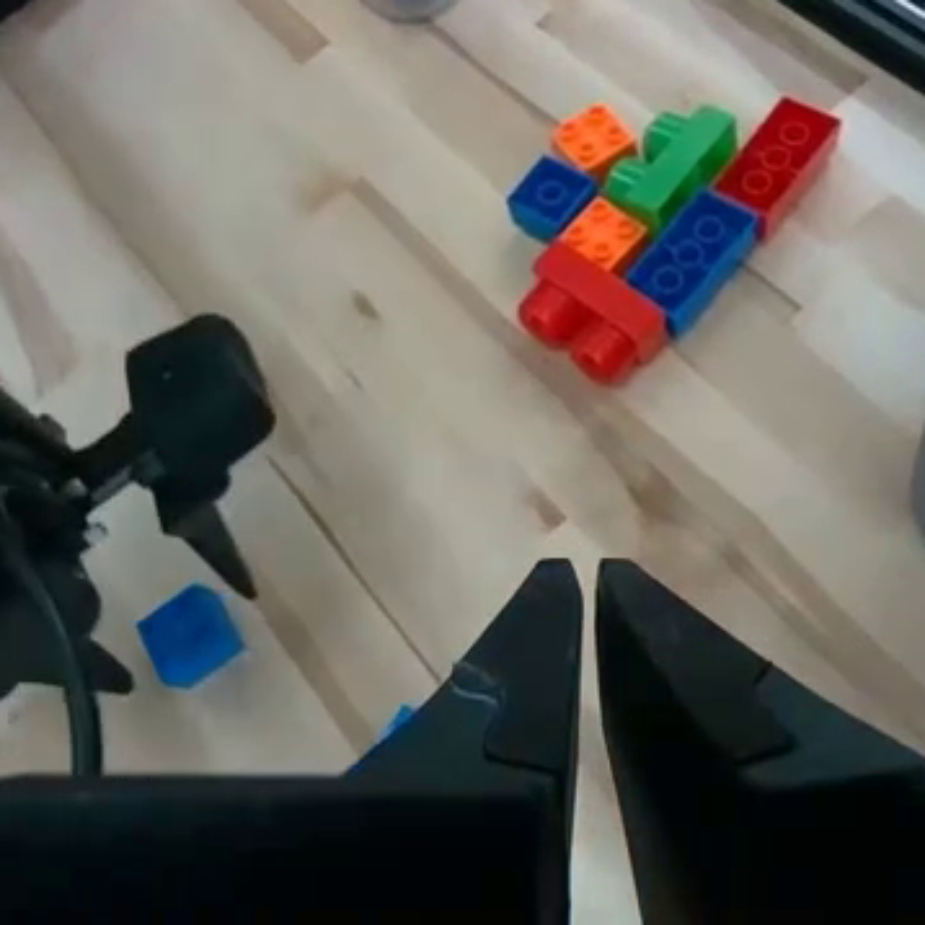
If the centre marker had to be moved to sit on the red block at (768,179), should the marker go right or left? right
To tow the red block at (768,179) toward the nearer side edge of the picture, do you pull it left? no
